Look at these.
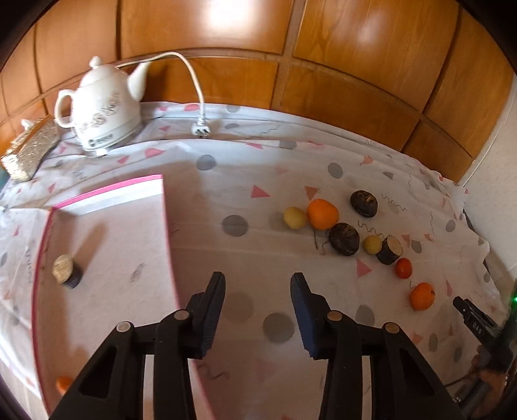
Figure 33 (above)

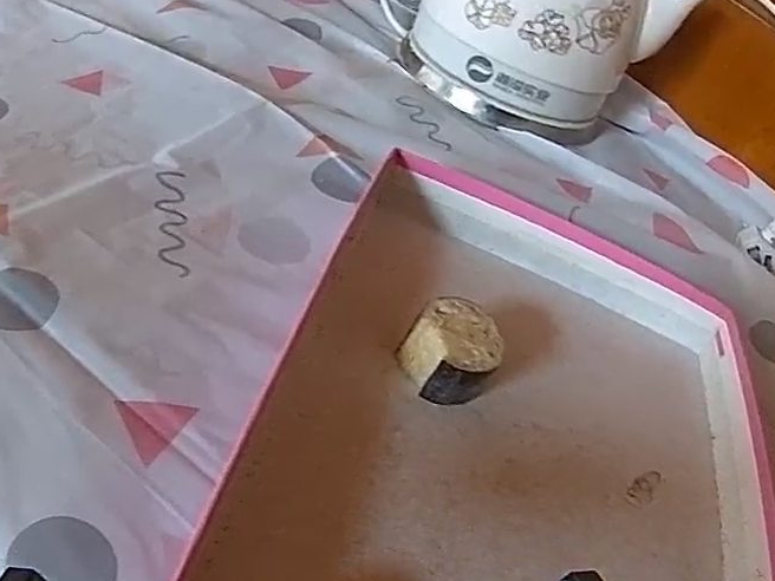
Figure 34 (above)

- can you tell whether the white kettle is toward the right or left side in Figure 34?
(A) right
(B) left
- (A)
